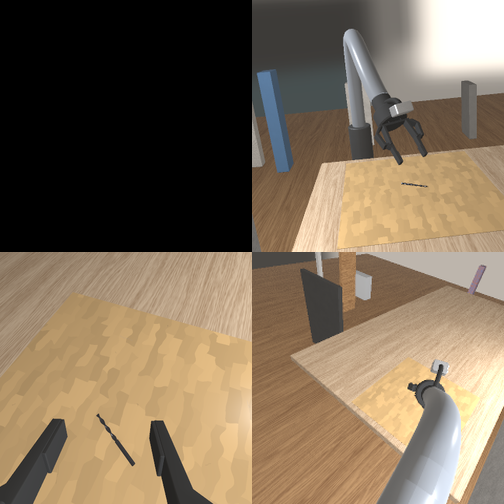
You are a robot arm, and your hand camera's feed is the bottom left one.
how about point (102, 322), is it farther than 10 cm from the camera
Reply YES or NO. YES
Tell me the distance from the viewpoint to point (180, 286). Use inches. ~11.1 in
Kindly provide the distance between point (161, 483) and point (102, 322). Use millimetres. ~233 mm
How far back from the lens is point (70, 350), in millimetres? ~219 mm
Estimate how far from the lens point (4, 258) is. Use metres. ~0.329 m
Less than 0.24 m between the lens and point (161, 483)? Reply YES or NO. YES
